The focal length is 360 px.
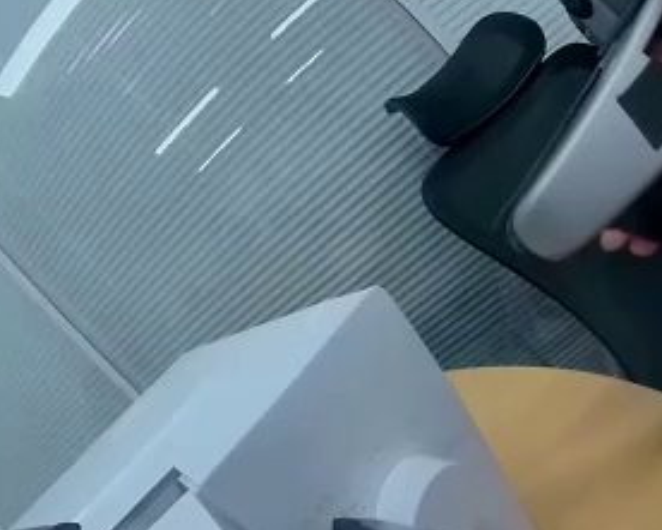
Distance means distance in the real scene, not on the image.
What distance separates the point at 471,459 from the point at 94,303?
907mm

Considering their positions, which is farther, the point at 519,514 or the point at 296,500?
the point at 519,514

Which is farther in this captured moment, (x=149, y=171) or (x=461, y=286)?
(x=461, y=286)

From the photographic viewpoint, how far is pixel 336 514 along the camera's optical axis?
10.0 cm

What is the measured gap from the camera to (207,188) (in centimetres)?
77.9

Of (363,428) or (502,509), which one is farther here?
(502,509)

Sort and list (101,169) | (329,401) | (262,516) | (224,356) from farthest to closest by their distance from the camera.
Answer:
(101,169) → (224,356) → (329,401) → (262,516)

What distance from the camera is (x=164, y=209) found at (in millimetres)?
774

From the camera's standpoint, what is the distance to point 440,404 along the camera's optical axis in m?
0.137

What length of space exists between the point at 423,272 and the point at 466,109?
0.363 metres

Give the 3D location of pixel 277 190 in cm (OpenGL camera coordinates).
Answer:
(-11.2, 16.3, -80.0)

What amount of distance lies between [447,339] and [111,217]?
85.7cm

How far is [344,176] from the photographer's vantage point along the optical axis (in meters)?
0.811

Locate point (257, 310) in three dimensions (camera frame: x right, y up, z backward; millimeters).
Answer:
(-166, -104, -831)

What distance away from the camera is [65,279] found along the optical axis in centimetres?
75.8

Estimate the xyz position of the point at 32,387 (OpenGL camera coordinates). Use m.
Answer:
(-0.851, -0.331, -0.768)

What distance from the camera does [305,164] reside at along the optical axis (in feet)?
2.622

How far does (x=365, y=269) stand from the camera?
2.780 feet

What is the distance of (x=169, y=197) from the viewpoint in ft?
2.529

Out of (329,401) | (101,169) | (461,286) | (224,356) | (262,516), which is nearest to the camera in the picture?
(262,516)

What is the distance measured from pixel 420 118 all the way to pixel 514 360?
655mm

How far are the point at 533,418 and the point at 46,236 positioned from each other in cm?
101.6

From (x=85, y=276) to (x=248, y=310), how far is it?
42.6 centimetres
